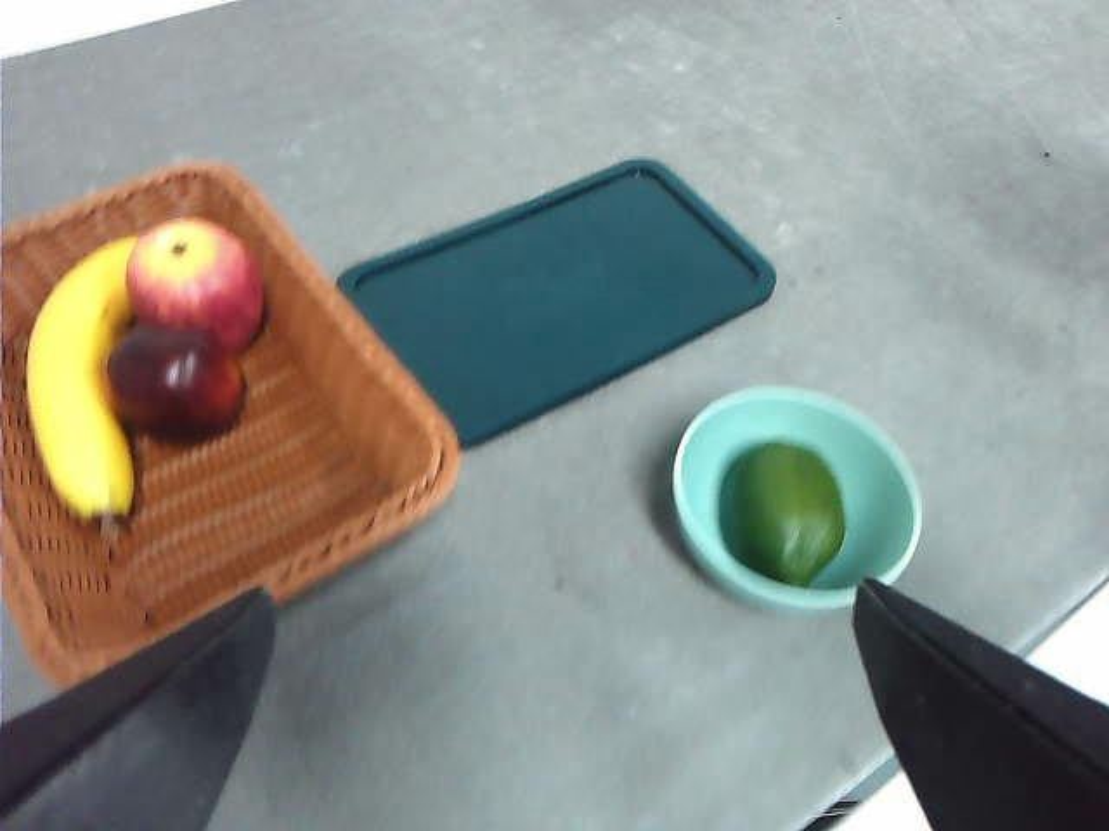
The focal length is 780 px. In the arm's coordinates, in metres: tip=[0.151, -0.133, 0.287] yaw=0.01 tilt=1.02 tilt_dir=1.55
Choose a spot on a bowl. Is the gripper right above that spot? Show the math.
Bowl: pixel (879, 492)
Going straight down, the gripper lands: below the image
Gap right in the image ≈ 0.170 m
Gap up in the image ≈ 0.166 m
Image right, in the arm's axes = (cos(yaw), sin(yaw)) = (cos(0.01), sin(0.01)) = (1.000, 0.010)
Image up, in the arm's axes = (-sin(yaw), cos(yaw)) = (-0.010, 1.000)
Move = gap right · image right + gap up · image up = 0.170 · (1.000, 0.010) + 0.166 · (-0.010, 1.000) = (0.168, 0.168) m
New position = tip + move = (0.151, -0.133) + (0.168, 0.168) = (0.319, 0.035) m
Distance to move = √(0.168² + 0.168²) = 0.238 m
Lined up (within 0.02 m)? 0.238 ≥ 0.02, so no
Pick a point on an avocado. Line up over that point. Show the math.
Avocado: pixel (780, 494)
Going straight down, the gripper lands: below the image
Gap right in the image ≈ 0.116 m
Gap up in the image ≈ 0.160 m
Image right, in the arm's axes = (cos(yaw), sin(yaw)) = (cos(0.01), sin(0.01)) = (1.000, 0.010)
Image up, in the arm's axes = (-sin(yaw), cos(yaw)) = (-0.010, 1.000)
Move = gap right · image right + gap up · image up = 0.116 · (1.000, 0.010) + 0.160 · (-0.010, 1.000) = (0.114, 0.161) m
New position = tip + move = (0.151, -0.133) + (0.114, 0.161) = (0.265, 0.028) m
Distance to move = √(0.114² + 0.161²) = 0.197 m
Lined up already (within 0.02 m)? 0.197 ≥ 0.02, so no
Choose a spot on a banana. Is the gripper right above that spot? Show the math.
Banana: pixel (82, 319)
Going straight down, the gripper lands: below the image
Gap right in the image ≈ -0.255 m
Gap up in the image ≈ 0.254 m
Image right, in the arm's axes = (cos(yaw), sin(yaw)) = (cos(0.01), sin(0.01)) = (1.000, 0.010)
Image up, in the arm's axes = (-sin(yaw), cos(yaw)) = (-0.010, 1.000)
Move = gap right · image right + gap up · image up = -0.255 · (1.000, 0.010) + 0.254 · (-0.010, 1.000) = (-0.258, 0.251) m
New position = tip + move = (0.151, -0.133) + (-0.258, 0.251) = (-0.107, 0.118) m
Distance to move = √((-0.258)² + 0.251²) = 0.360 m
Lined up (within 0.02 m)? 0.360 ≥ 0.02, so no
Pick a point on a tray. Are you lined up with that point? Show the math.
Tray: pixel (340, 454)
Going straight down, the gripper lands: below the image
Gap right in the image ≈ -0.117 m
Gap up in the image ≈ 0.199 m
Image right, in the arm's axes = (cos(yaw), sin(yaw)) = (cos(0.01), sin(0.01)) = (1.000, 0.010)
Image up, in the arm's axes = (-sin(yaw), cos(yaw)) = (-0.010, 1.000)
Move = gap right · image right + gap up · image up = -0.117 · (1.000, 0.010) + 0.199 · (-0.010, 1.000) = (-0.119, 0.198) m
New position = tip + move = (0.151, -0.133) + (-0.119, 0.198) = (0.032, 0.065) m
Distance to move = √((-0.119)² + 0.198²) = 0.231 m
Lined up (within 0.02 m)? 0.231 ≥ 0.02, so no
